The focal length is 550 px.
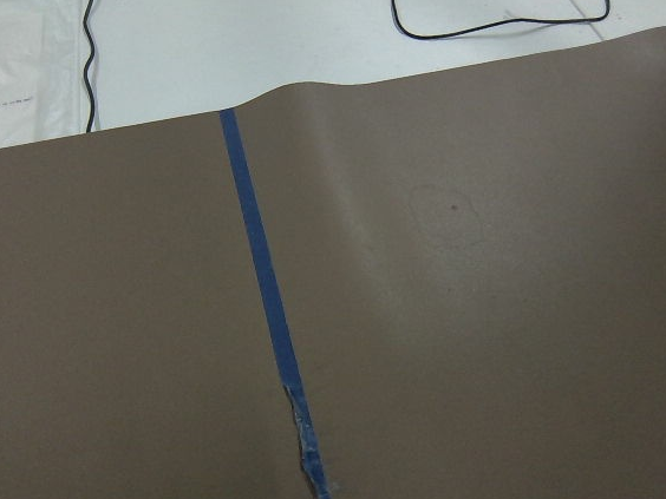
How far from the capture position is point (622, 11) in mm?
616

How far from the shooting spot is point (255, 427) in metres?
0.265

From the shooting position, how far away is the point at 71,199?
0.335 metres

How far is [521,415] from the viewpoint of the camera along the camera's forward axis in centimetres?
27.0

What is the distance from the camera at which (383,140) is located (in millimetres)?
365

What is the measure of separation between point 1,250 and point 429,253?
246 millimetres

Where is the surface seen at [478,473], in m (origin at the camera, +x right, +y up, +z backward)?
(0.069, -0.105, -0.255)

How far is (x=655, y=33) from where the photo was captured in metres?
0.429

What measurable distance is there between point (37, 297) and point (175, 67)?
327mm

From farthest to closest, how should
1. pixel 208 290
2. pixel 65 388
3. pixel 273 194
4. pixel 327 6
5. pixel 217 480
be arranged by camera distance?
pixel 327 6 → pixel 273 194 → pixel 208 290 → pixel 65 388 → pixel 217 480

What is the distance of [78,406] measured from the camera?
269mm

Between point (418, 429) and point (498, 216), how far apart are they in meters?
0.141

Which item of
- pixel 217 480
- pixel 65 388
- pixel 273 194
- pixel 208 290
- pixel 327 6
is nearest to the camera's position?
pixel 217 480

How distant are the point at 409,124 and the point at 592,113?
129 mm

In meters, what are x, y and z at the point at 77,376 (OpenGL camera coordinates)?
(-0.129, -0.065, -0.277)

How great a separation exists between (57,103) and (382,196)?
357mm

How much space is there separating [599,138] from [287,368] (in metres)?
0.259

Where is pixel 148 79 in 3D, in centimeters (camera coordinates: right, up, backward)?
(-18.1, 16.6, -54.3)

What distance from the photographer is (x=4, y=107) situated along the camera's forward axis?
0.515m

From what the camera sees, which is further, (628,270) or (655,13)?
(655,13)

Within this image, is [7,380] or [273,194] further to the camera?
[273,194]

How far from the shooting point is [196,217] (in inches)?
12.98

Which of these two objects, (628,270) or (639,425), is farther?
(628,270)
